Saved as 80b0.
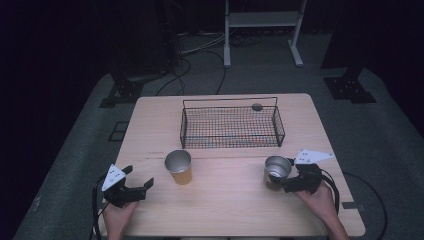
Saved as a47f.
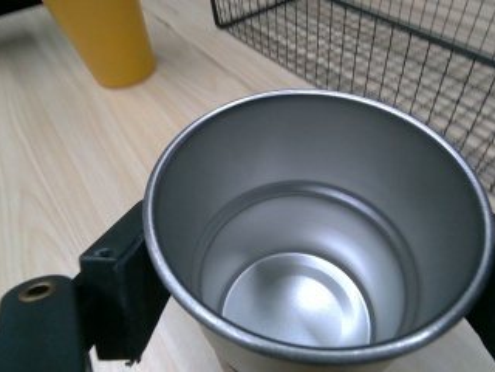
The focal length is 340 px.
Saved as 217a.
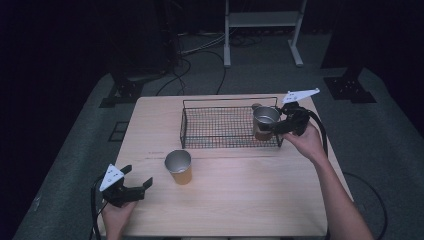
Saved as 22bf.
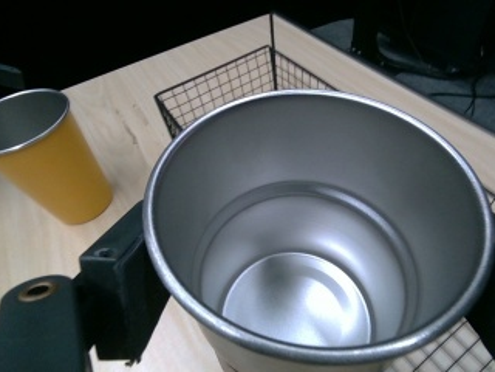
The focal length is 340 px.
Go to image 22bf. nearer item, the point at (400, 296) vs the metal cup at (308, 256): the point at (400, 296)
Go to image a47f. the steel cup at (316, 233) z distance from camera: 11.7 cm
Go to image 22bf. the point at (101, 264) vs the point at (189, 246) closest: the point at (101, 264)
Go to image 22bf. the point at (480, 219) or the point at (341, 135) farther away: the point at (341, 135)
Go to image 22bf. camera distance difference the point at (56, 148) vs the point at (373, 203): 18.6 cm
